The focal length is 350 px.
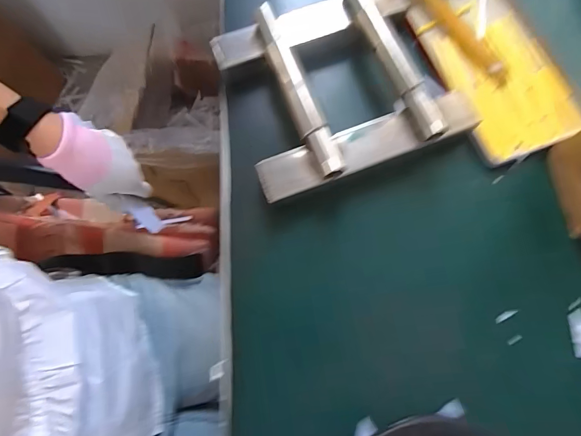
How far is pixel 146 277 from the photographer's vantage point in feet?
1.547

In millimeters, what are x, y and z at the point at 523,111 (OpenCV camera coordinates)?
(227, -104, 332)

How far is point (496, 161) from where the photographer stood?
315 millimetres

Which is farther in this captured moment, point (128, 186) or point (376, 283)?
point (128, 186)

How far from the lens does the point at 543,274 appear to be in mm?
292

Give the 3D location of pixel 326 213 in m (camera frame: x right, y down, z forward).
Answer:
(0.033, -0.004, 0.316)

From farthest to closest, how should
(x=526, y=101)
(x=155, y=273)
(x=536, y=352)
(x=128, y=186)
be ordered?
1. (x=155, y=273)
2. (x=128, y=186)
3. (x=526, y=101)
4. (x=536, y=352)

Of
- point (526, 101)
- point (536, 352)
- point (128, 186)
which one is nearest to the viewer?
point (536, 352)

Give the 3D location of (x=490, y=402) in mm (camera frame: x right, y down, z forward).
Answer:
(151, 139, 263)

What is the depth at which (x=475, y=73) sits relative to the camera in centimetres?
34.0

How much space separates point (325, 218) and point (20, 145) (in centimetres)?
30.2

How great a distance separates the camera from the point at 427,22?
358 millimetres

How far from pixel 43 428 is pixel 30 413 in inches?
0.65

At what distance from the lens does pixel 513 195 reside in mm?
311

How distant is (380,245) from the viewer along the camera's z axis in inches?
12.26

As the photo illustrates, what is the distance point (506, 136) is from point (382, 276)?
0.581ft

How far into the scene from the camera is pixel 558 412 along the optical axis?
0.253m

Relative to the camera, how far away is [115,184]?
411 mm

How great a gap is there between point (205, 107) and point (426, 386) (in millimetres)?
920

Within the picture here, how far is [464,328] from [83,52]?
1.373 m

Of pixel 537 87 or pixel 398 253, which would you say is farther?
pixel 537 87

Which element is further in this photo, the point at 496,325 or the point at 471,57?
the point at 471,57

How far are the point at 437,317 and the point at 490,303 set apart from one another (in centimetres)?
4.4
